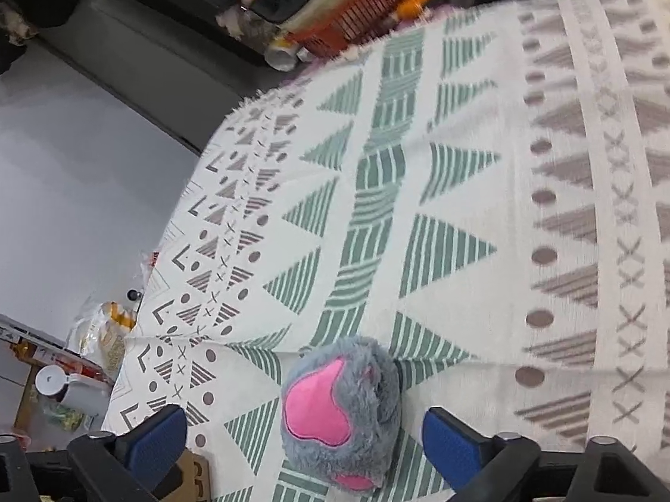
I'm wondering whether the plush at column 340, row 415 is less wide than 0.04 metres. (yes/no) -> no
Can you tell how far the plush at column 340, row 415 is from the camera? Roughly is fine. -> around 25 centimetres
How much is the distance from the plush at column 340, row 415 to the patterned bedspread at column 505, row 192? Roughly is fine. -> around 20 centimetres
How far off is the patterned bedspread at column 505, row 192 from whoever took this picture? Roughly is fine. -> around 30 centimetres
